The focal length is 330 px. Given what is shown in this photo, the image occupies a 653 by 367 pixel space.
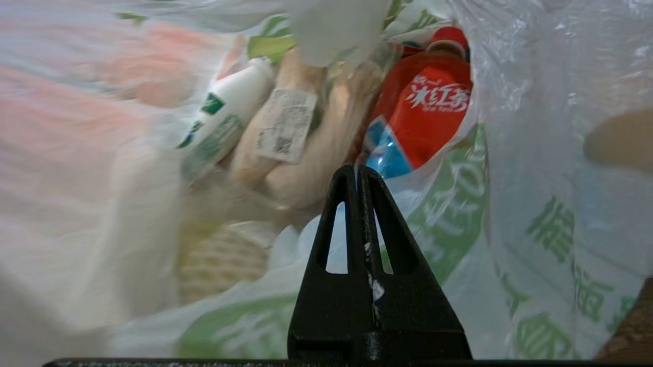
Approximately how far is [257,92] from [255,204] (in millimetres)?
105

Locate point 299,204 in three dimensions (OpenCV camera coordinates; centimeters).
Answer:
(-2.1, 1.4, 26.8)

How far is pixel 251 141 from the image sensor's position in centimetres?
27.5

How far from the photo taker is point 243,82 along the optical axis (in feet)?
0.986

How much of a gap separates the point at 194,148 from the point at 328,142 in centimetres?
11.0

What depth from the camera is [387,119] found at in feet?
0.741

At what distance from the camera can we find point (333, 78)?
0.286 m

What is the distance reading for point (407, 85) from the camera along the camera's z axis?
0.232 metres

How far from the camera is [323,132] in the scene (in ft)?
0.889

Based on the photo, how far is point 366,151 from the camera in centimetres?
23.4

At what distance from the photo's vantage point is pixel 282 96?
0.921 feet

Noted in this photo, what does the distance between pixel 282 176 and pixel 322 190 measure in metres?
0.033

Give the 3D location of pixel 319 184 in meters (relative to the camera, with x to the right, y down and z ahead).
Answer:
(-0.004, -0.002, 0.266)

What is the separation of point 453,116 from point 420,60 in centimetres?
5.2
